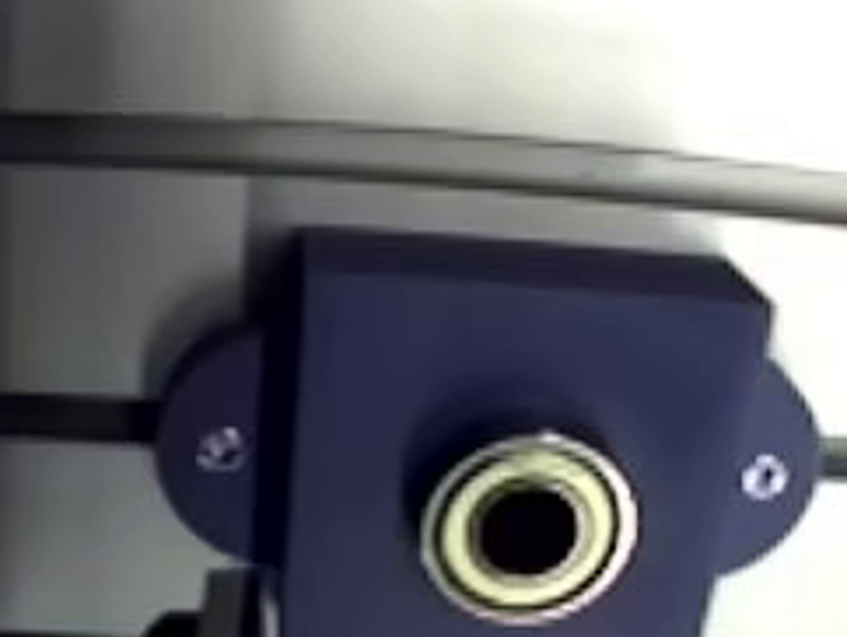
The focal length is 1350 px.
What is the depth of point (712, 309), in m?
0.20
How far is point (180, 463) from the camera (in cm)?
22.7
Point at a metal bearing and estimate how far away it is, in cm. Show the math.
Location: (526, 530)
Opposite edges: (425, 547), (636, 511)
Apparent size = √((636 - 425)² + (547 - 511)²) = 214 px
Physical size ≈ 3.4 cm
Distance = focal length · physical size / apparent size = 1350 · 3.4 / 214 = 21.4 cm
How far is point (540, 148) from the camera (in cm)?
22.0
